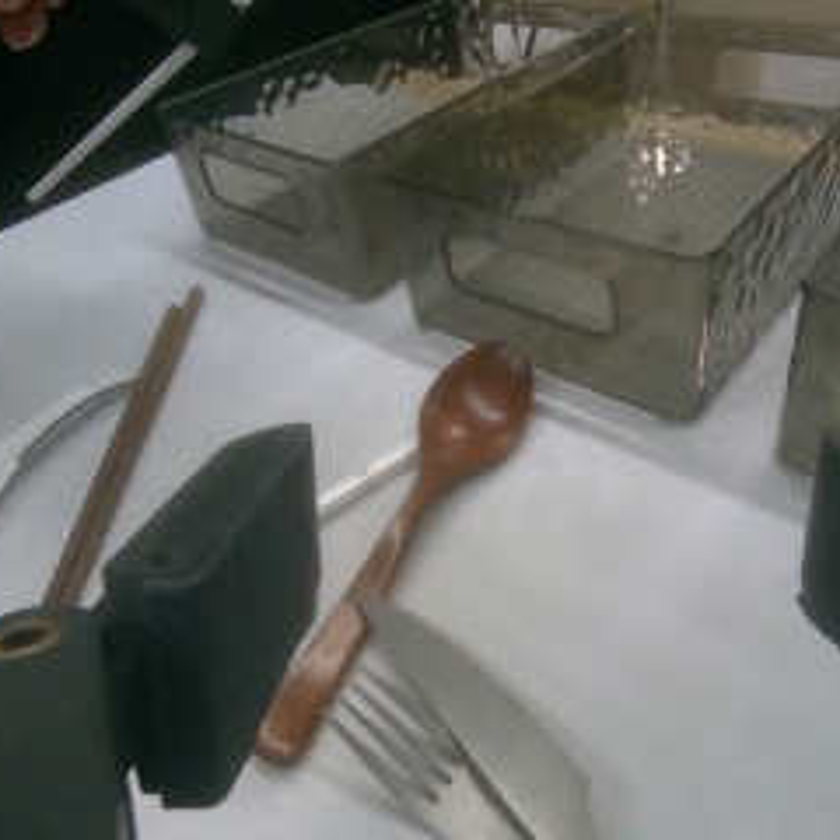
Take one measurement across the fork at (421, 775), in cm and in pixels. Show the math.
Real span ≈ 2.0 cm
Edge pixels: (399, 798), (454, 744)
Span in pixels = √((454 − 399)² + (798 − 744)²) = 77 px
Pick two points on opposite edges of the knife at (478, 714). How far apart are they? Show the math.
Real span ≈ 1.7 cm
Edge pixels: (456, 733), (505, 693)
Span in pixels = √((505 − 456)² + (733 − 693)²) = 63 px
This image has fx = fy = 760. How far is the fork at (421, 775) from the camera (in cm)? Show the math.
Distance from the camera = focal length × real span ÷ span in pixels = 760 × 2.0 ÷ 77 = 19.7 cm
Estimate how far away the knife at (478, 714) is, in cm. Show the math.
Distance from the camera = focal length × real span ÷ span in pixels = 760 × 1.7 ÷ 63 = 20.5 cm
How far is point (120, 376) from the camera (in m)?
0.362
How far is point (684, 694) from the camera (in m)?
0.222
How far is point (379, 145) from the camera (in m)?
0.357
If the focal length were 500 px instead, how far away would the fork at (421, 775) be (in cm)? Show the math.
Distance from the camera = focal length × real span ÷ span in pixels = 500 × 2.0 ÷ 77 = 13.0 cm
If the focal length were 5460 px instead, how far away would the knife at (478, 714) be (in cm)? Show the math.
Distance from the camera = focal length × real span ÷ span in pixels = 5460 × 1.7 ÷ 63 = 147.3 cm
